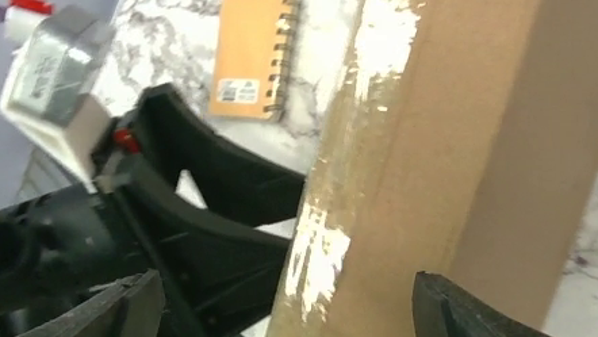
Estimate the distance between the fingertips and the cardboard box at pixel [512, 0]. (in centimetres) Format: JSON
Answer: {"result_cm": 11.0}
